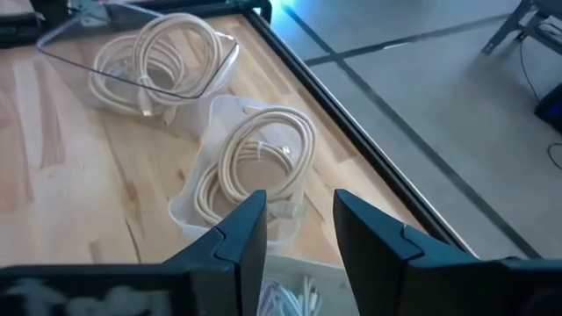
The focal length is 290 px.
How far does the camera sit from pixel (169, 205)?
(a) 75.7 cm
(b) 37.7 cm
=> b
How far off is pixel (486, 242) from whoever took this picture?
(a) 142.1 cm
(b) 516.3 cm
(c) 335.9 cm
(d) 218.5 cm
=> a
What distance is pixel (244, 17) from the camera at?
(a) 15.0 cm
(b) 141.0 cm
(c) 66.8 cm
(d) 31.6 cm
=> c
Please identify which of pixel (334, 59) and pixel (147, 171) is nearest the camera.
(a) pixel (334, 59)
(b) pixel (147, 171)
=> b
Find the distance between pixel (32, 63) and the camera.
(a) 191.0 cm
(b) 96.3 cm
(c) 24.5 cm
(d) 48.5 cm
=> d
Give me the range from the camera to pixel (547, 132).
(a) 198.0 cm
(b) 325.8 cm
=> a
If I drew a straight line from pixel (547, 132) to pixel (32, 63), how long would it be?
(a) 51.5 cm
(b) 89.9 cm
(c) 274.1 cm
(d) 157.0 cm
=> c
